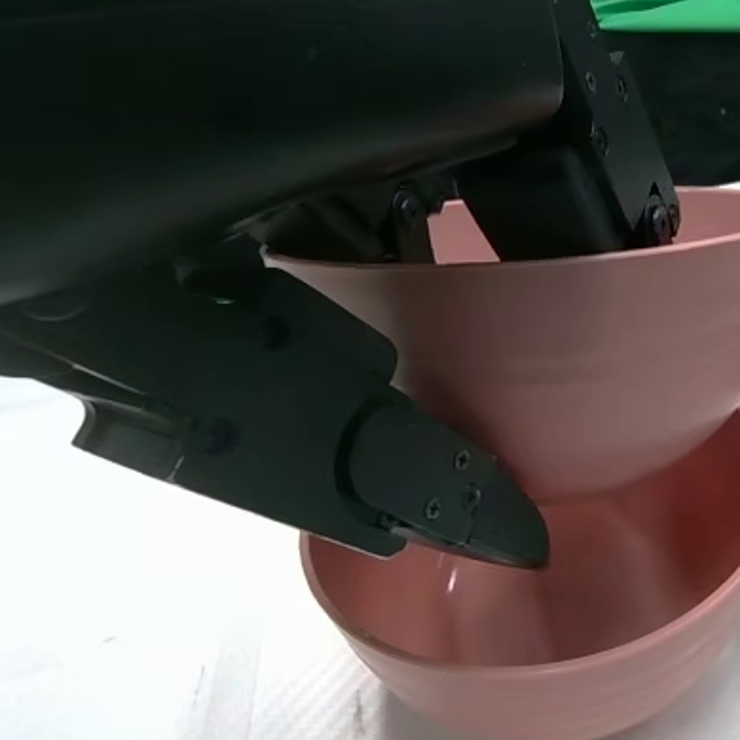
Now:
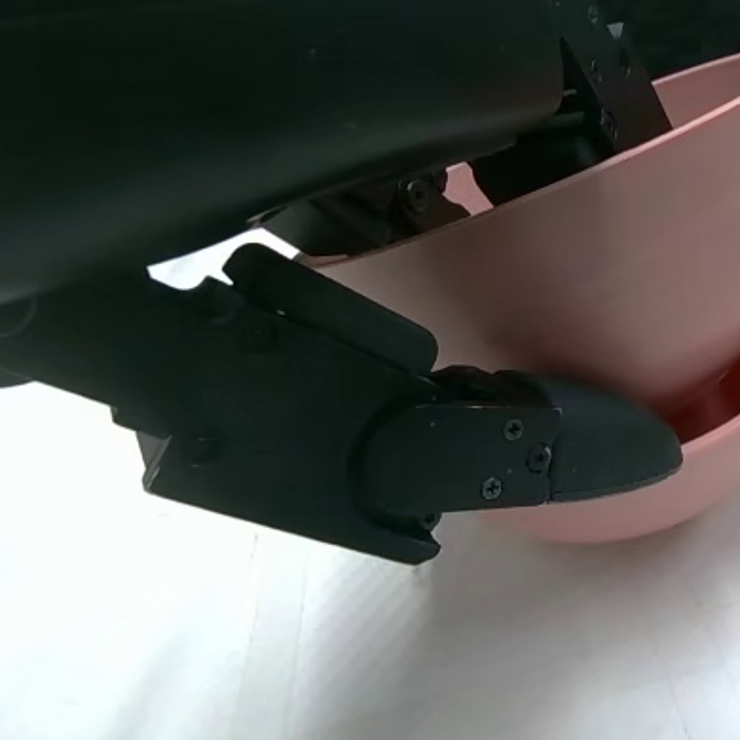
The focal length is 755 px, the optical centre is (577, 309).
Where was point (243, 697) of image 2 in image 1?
out of view
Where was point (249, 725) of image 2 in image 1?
out of view
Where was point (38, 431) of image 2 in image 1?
out of view
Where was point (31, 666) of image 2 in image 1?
out of view
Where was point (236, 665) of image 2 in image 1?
out of view
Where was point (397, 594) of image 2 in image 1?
out of view
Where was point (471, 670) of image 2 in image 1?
out of view
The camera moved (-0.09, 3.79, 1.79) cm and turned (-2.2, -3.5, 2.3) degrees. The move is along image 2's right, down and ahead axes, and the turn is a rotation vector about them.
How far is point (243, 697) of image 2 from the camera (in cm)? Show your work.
Match in image 1: out of view, so can't triangulate
Estimated depth ≈ 16.6 cm
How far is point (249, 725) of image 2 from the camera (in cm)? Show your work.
Match in image 1: out of view, so can't triangulate
Estimated depth ≈ 15.9 cm
